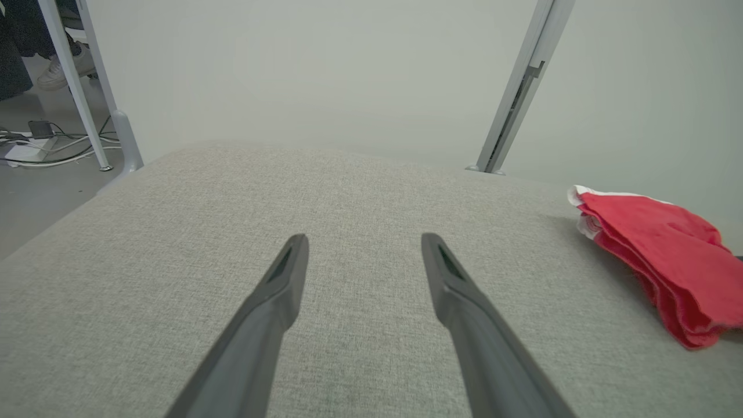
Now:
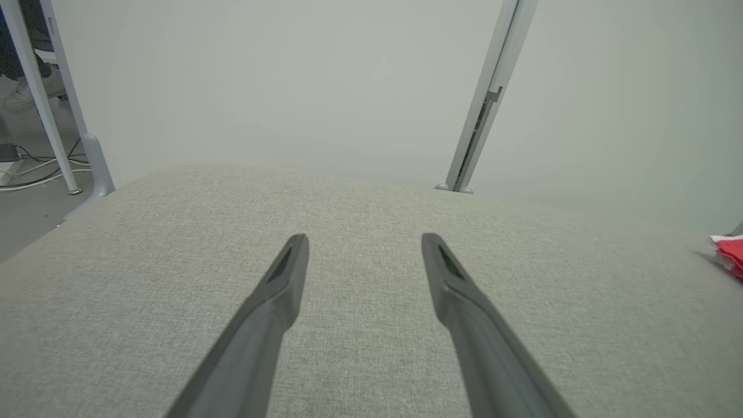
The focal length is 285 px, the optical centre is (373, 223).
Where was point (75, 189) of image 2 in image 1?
[106, 166]
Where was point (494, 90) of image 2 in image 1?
[535, 65]
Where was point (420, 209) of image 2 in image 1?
[457, 190]
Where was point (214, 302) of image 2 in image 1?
[248, 280]
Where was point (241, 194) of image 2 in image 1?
[270, 170]
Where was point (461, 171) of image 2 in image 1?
[494, 153]
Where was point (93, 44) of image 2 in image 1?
[120, 18]
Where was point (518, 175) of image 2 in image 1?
[554, 158]
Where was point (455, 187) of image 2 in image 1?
[487, 169]
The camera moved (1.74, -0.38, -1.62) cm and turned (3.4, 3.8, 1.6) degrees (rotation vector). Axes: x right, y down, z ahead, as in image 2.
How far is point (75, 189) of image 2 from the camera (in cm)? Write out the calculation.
Match in image 1: (106, 166)
Lens distortion: too large to triangulate
Depth by eye ≈ 95.6 cm
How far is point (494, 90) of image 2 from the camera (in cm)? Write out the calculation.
Match in image 1: (535, 65)
Lens distortion: small
Without the rotation = (535, 65) rotated by (-3.4, -3.8, -1.6) degrees = (503, 87)
Disparity in x = 503 - 494 = 9 px, too small to triangulate
Depth by eye ≈ 68.7 cm
